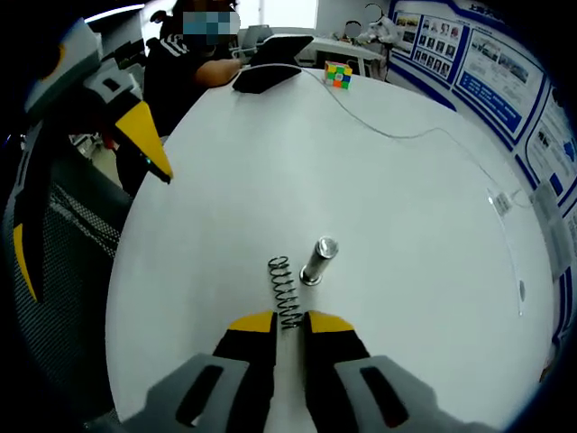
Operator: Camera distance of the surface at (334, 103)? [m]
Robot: roughly 0.291 m
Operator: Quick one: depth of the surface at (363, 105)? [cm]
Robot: roughly 29.9 cm
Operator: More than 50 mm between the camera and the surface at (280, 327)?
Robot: yes
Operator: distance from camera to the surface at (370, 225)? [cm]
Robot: roughly 16.3 cm
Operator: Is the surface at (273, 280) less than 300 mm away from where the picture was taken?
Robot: yes
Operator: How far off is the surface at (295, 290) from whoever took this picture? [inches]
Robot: roughly 5.2 in
